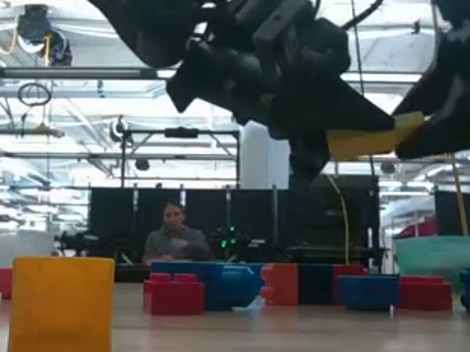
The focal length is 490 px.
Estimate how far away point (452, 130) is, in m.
0.344
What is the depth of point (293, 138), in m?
0.438
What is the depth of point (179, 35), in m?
0.453
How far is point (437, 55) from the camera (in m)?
0.376
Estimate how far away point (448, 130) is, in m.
0.345
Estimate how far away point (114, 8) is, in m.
0.450
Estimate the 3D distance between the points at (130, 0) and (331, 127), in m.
0.211
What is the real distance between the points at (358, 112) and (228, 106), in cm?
12.6
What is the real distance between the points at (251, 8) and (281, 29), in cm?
14.3
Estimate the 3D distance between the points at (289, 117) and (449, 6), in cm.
15.0
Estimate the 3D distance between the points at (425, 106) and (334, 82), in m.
0.078
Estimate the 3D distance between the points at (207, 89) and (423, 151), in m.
0.199
